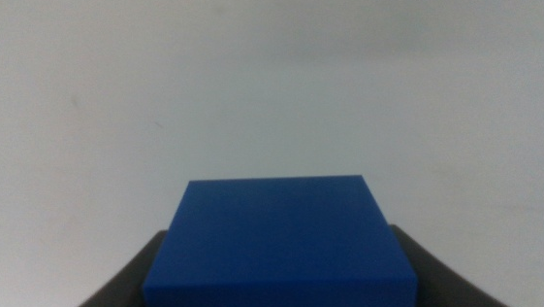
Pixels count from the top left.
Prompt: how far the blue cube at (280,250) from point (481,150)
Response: My estimate is 16 cm.

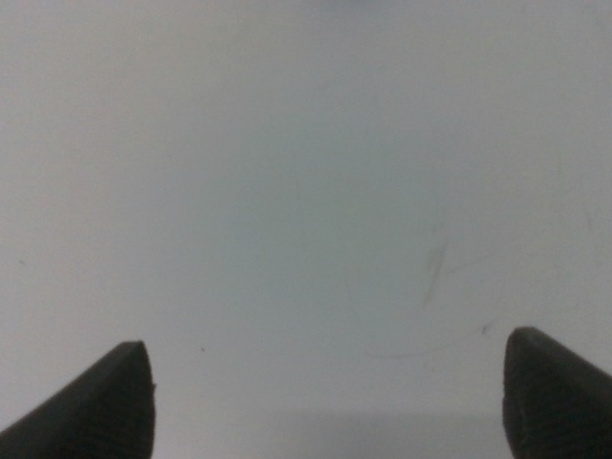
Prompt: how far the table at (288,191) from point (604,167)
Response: My estimate is 16 cm.

